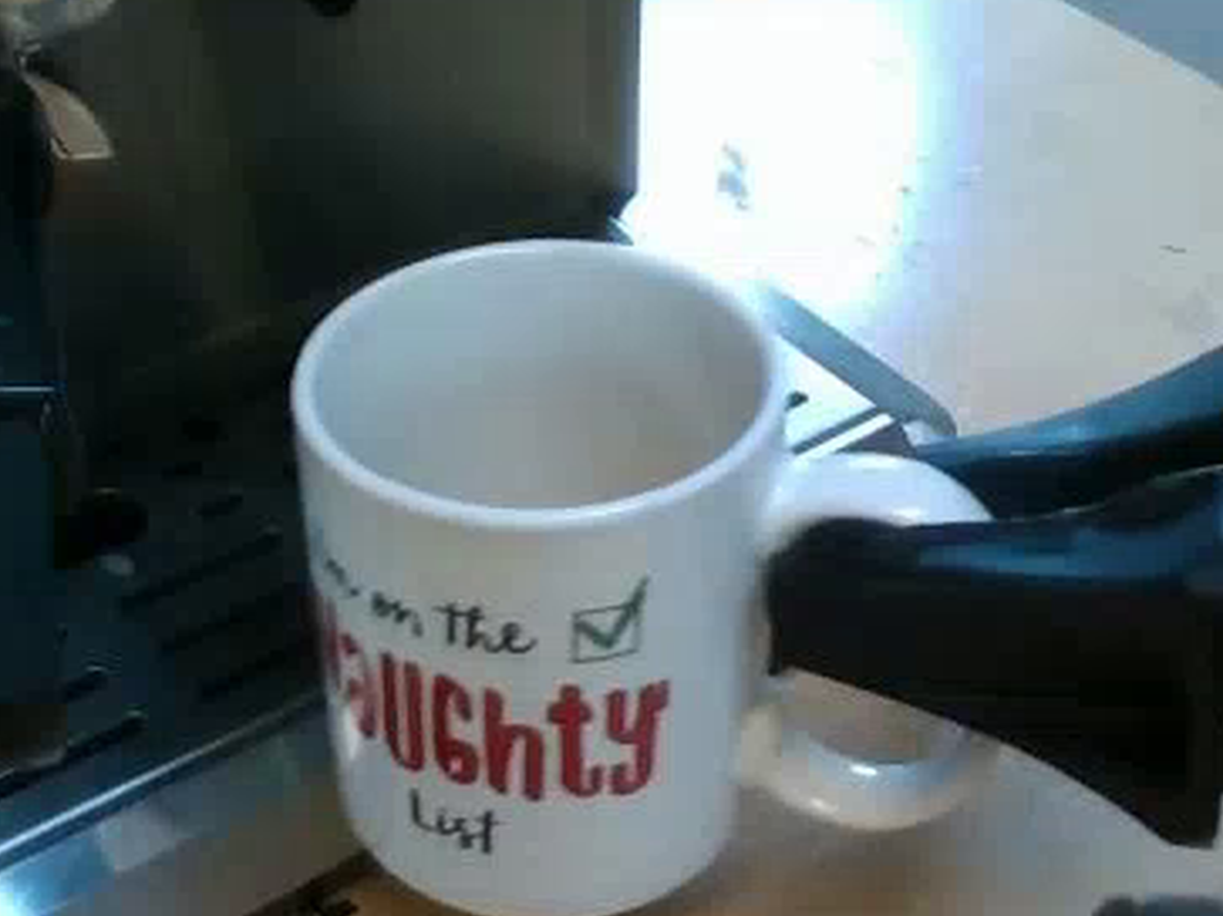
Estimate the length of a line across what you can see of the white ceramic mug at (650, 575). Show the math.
Real size ~ 11.2 cm
Opposite edges: (609, 246), (688, 877)
Size in the image = sqrt((688 - 609)**2 + (877 - 246)**2) = 636 px
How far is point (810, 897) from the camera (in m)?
0.455
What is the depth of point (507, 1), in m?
0.487
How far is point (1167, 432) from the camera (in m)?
0.312
